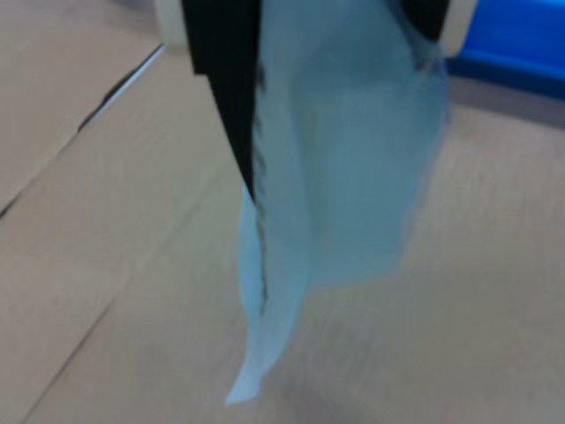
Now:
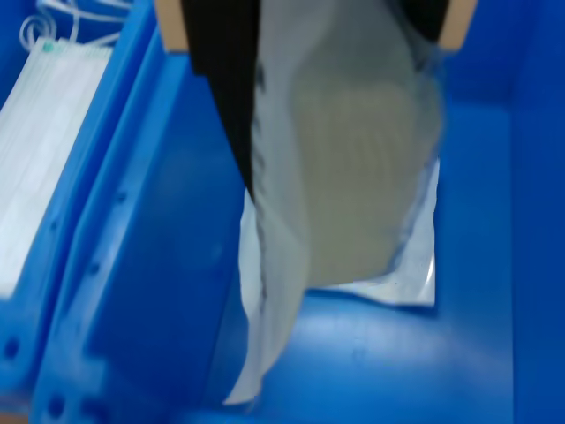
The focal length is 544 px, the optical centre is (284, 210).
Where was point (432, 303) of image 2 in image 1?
out of view
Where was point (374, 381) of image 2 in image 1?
out of view
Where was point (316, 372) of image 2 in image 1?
[528, 41]
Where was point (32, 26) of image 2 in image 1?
out of view
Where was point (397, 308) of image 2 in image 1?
out of view
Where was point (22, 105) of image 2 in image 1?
out of view
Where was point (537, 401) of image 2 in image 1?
out of view
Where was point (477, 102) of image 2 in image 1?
out of view
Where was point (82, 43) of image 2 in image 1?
out of view
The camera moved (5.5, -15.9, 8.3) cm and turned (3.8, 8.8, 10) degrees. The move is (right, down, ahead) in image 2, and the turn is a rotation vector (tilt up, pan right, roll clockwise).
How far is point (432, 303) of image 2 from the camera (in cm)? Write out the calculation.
In image 1: out of view, so can't triangulate
Depth ≈ 24.9 cm
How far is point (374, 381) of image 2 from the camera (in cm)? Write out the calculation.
In image 1: out of view, so can't triangulate
Depth ≈ 23.4 cm
